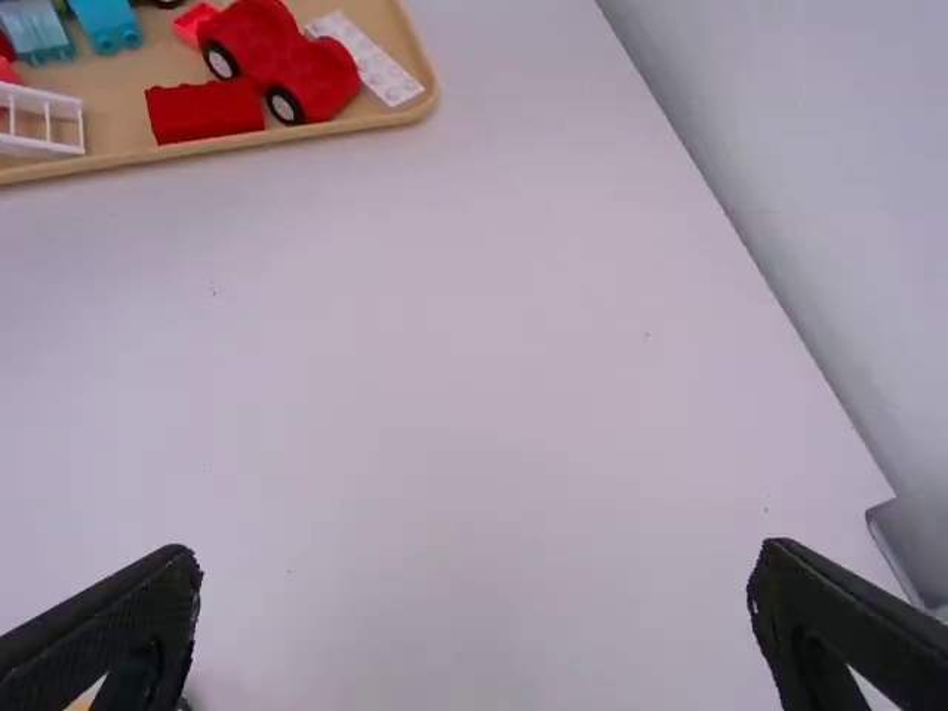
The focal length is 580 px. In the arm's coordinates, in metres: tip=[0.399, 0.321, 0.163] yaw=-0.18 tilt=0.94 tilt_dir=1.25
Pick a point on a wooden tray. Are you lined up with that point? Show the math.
Wooden tray: pixel (408, 51)
Going straight down, the gripper lands at: (406, 629)
Error right in the image ≈ -0.017 m
Error up in the image ≈ 0.386 m
Image right, in the arm's axes = (cos(yaw), sin(yaw)) = (cos(-0.18), sin(-0.18)) = (0.984, -0.179)
Image up, in the arm's axes = (-sin(yaw), cos(yaw)) = (0.179, 0.984)
Move = error right × image right + error up × image up = -0.017 × (0.984, -0.179) + 0.386 × (0.179, 0.984) = (0.052, 0.383) m
Goal = tip + move = (0.399, 0.321) + (0.052, 0.383) = (0.451, 0.704) m
Distance to move = √(0.052² + 0.383²) = 0.387 m
Lined up (within 0.02 m)? 0.387 ≥ 0.02, so no
